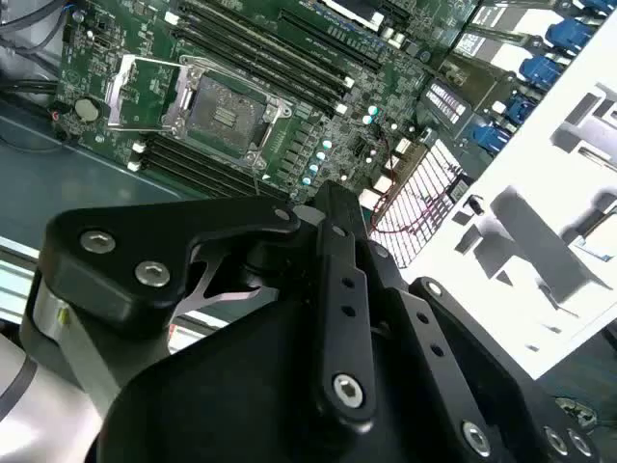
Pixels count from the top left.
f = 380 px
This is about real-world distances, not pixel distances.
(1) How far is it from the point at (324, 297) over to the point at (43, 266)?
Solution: 0.057 m.
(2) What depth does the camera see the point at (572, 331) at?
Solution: 0.492 m.
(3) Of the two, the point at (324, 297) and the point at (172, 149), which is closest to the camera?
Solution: The point at (324, 297).
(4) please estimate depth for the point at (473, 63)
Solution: 0.254 m.
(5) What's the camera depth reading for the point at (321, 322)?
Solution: 0.077 m.
